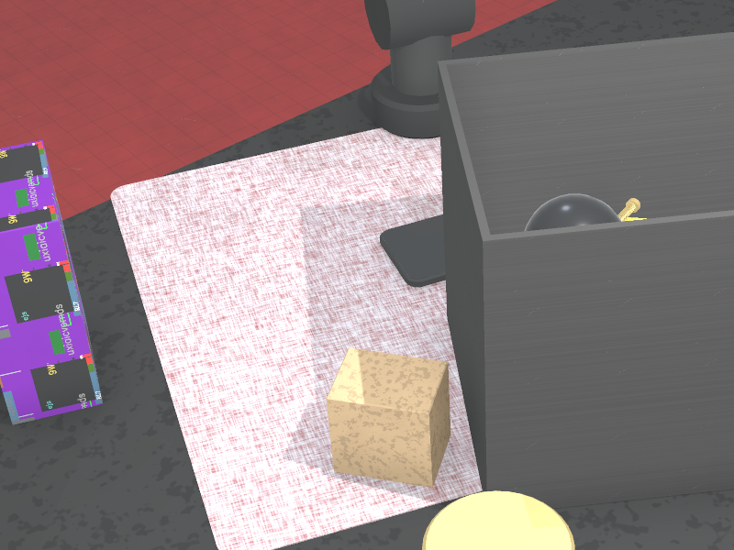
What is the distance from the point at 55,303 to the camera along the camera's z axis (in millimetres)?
958

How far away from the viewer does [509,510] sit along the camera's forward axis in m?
0.76

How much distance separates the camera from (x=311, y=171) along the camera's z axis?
1.24 m

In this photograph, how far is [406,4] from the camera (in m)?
1.19

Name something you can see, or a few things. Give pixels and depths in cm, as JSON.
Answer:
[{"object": "bolt", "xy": [629, 208], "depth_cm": 96.4}]

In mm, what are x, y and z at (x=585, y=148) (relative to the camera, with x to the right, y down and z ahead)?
(151, -88, 982)

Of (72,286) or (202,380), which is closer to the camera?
(72,286)

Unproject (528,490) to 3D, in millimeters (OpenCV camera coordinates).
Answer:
(102, 137, 903)

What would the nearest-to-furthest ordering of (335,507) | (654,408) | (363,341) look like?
(654,408) < (335,507) < (363,341)

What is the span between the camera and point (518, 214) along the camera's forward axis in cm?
101.1

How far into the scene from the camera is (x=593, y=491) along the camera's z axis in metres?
0.91

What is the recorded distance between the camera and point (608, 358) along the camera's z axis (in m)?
0.84

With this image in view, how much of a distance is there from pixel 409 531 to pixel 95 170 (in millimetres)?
1594

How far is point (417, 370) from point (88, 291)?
32.7 centimetres

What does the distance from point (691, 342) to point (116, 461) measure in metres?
0.40

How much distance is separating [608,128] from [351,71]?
5.431 ft

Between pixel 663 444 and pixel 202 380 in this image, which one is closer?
pixel 663 444

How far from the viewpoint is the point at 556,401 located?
857 mm
